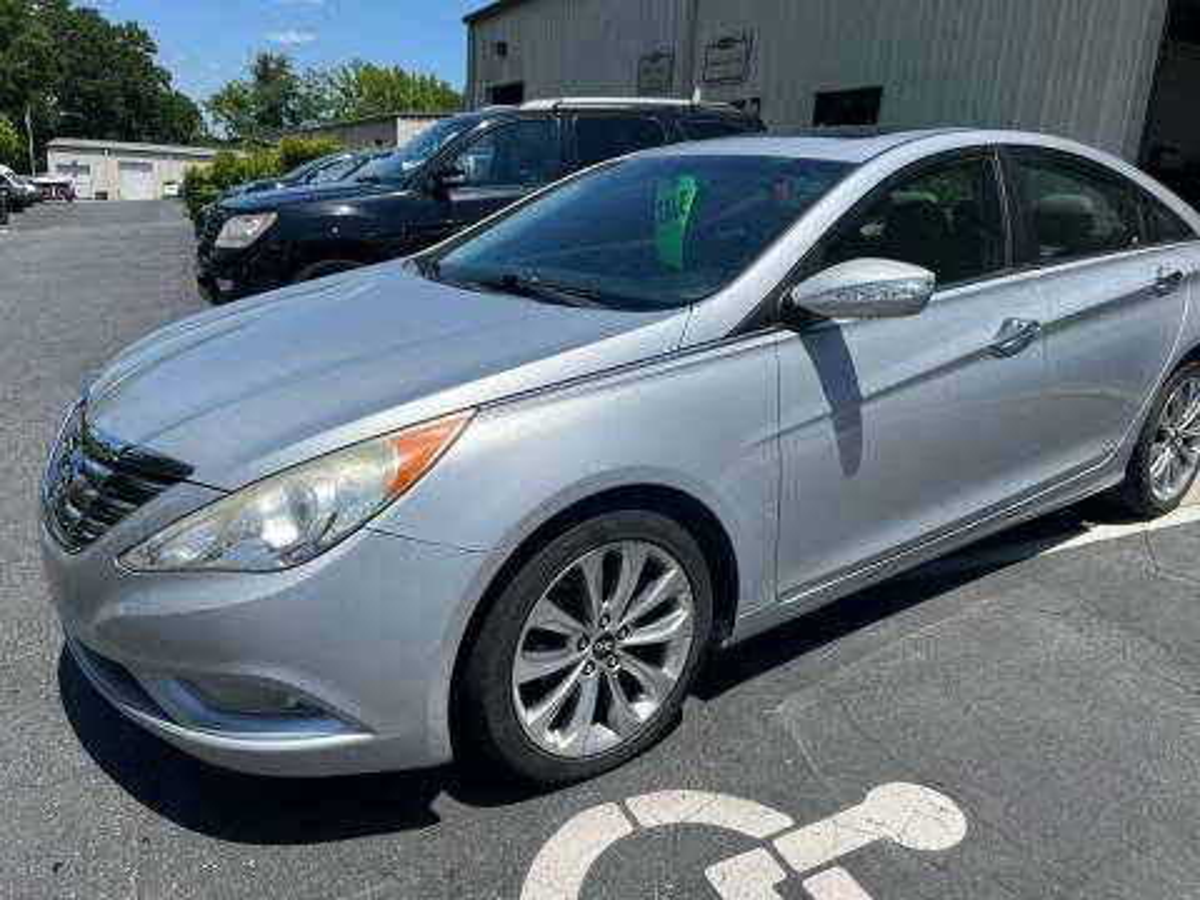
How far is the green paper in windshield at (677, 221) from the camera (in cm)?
308.8
